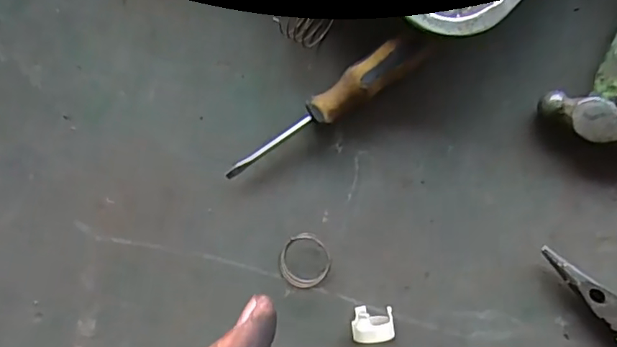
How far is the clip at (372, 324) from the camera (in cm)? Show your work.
Opposite edges: (350, 324), (394, 324)
Physical span across the line of sight ≈ 2.9 cm
Apparent span = 394 - 350 = 44 px
Focal length ≈ 550 px
Distance from the camera = focal length · physical span / apparent span = 550 · 2.9 / 44 = 36.2 cm
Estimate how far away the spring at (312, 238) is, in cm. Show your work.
Opposite edges: (305, 232), (305, 288)
Physical span across the line of sight ≈ 3.8 cm
Apparent span = 288 - 232 = 56 px
Distance from the camera = focal length · physical span / apparent span = 550 · 3.8 / 56 = 37.3 cm
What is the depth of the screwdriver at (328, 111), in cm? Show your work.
Opposite edges: (225, 176), (424, 38)
Physical span across the line of sight ≈ 16.3 cm
Apparent span = √((424 - 225)² + (176 - 38)²) = 242 px
Distance from the camera = focal length · physical span / apparent span = 550 · 16.3 / 242 = 37.0 cm
